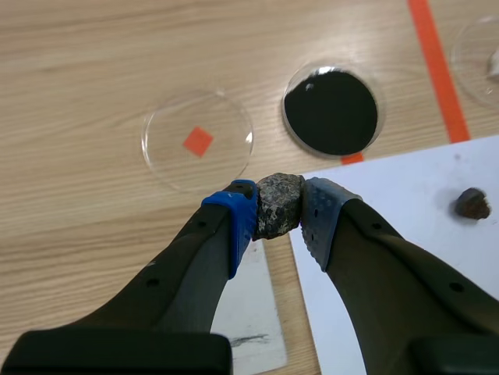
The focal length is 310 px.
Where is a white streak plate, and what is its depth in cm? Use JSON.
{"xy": [252, 301], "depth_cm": 22.3}
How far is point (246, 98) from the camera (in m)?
0.26
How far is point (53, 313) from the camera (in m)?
0.23
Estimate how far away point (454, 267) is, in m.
0.25
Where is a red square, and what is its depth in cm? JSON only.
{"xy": [198, 140], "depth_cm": 25.2}
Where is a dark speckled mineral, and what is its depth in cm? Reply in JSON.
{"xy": [280, 205], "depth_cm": 13.6}
